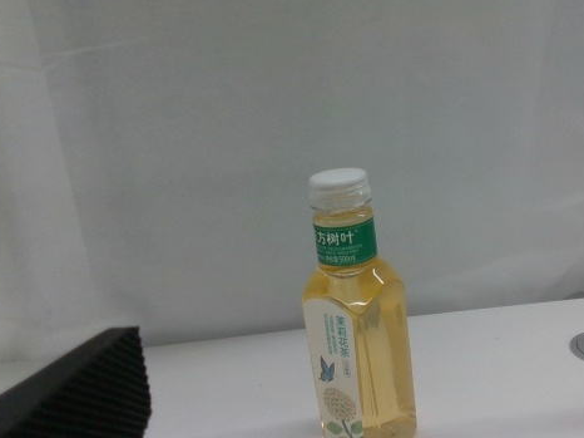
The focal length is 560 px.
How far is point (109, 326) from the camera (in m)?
0.62
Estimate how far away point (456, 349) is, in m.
0.53
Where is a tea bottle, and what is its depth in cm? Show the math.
Location: (352, 349)
Edge pixels: (302, 309), (404, 300)
Apparent span = √((404 - 302)² + (309 - 300)²) = 102 px
Actual span ≈ 7.0 cm
Depth = focal length × actual span / apparent span = 560 × 7.0 / 102 = 38.4 cm
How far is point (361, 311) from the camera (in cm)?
35.5
